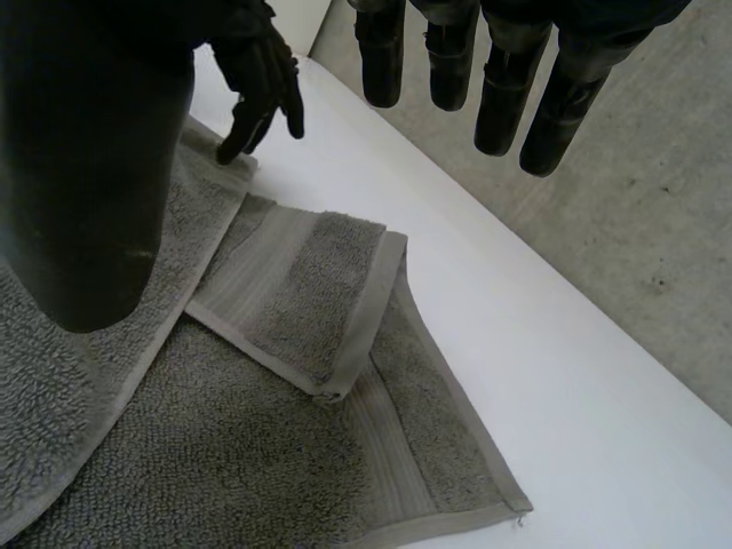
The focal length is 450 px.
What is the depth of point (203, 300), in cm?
25.1
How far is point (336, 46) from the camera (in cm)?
91.5
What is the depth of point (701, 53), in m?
0.528
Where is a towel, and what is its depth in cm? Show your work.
Position in the image: (293, 291)
Opposite edges: (224, 241), (378, 327)
Size in the image = √((378 - 224)² + (327 - 241)²) = 176 px
Physical size ≈ 11.7 cm
Distance from the camera = focal length × physical size / size in the image = 450 × 11.7 / 176 = 29.9 cm
